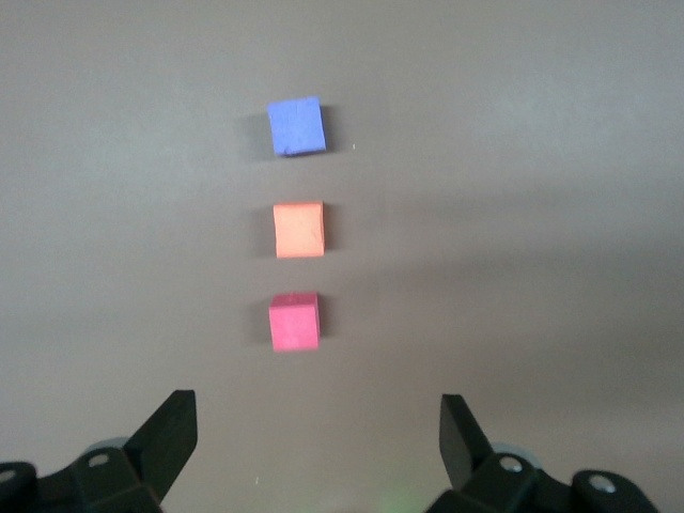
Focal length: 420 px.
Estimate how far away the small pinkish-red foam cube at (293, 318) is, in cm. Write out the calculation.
Real size ≈ 7.8 cm
Edge pixels: (292, 293), (296, 349)
Apparent size = sqrt((296 - 292)^2 + (349 - 293)^2) = 56 px
Depth = focal length * real size / apparent size = 420 * 7.8 / 56 = 58.5 cm
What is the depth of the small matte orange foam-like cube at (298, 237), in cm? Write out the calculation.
Real size ≈ 6.6 cm
Edge pixels: (297, 203), (300, 257)
Apparent size = sqrt((300 - 297)^2 + (257 - 203)^2) = 54 px
Depth = focal length * real size / apparent size = 420 * 6.6 / 54 = 51.3 cm
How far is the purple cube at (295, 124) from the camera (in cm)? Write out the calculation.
Real size ≈ 6.2 cm
Edge pixels: (292, 99), (300, 153)
Apparent size = sqrt((300 - 292)^2 + (153 - 99)^2) = 55 px
Depth = focal length * real size / apparent size = 420 * 6.2 / 55 = 47.3 cm
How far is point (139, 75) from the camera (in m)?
0.525
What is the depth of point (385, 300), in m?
0.595
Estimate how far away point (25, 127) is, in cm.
53.4
